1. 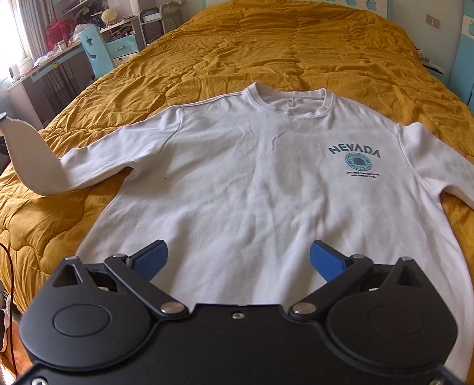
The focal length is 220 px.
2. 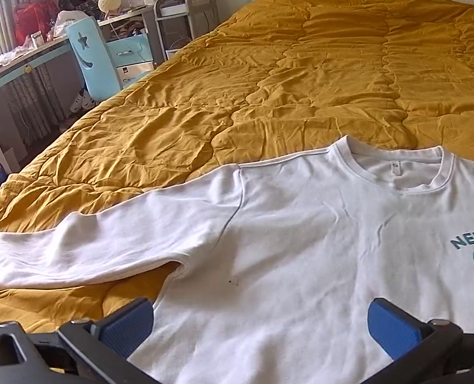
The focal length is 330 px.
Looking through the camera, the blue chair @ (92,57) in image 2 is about 116.5 cm away.
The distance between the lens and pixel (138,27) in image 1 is 128.8 cm.
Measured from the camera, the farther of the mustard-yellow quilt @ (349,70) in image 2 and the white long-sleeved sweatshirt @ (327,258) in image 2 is the mustard-yellow quilt.
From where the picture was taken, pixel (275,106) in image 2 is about 70.6 cm away.
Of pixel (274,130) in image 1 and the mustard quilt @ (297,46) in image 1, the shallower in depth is pixel (274,130) in image 1.
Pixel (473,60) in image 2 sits 97.9 cm from the camera.
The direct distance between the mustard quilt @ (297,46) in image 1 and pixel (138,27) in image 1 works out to 134.3 cm.
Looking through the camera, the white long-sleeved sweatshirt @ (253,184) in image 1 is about 30.2 cm away.
